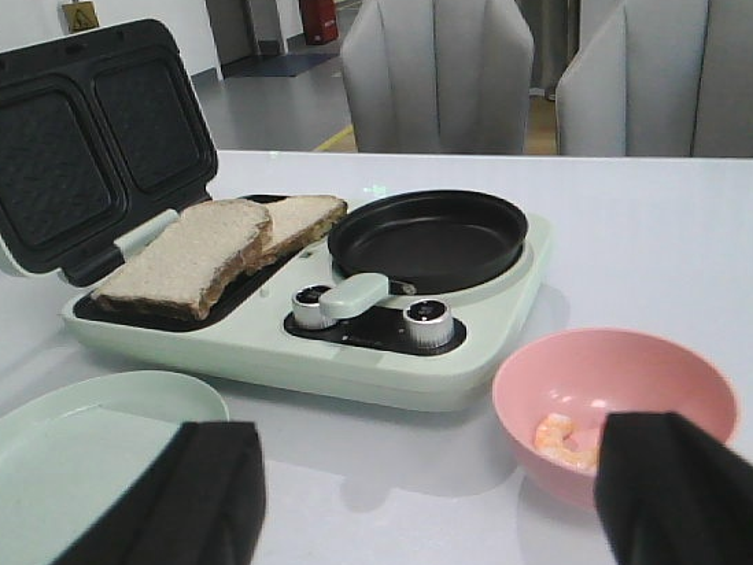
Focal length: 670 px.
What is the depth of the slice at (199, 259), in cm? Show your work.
Physical span ≈ 13.5 cm
Edges: (140, 312), (261, 205)
Span in pixels = √((261 − 140)² + (312 − 205)²) = 162 px
Distance = focal length × physical span ÷ span in pixels = 670 × 13.5 ÷ 162 = 55.8 cm
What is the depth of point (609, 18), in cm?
124.6
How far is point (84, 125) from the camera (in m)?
0.57
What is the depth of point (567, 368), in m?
0.43
